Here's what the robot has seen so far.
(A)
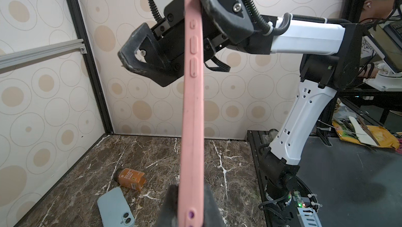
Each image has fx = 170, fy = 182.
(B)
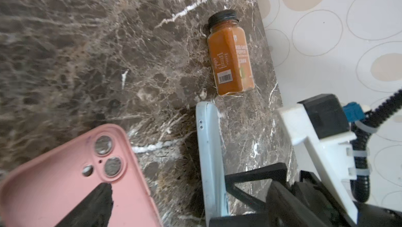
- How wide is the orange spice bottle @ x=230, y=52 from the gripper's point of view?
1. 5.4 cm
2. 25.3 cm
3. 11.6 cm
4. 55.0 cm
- 1.
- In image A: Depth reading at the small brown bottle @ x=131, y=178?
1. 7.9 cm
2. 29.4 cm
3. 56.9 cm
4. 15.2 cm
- 3.
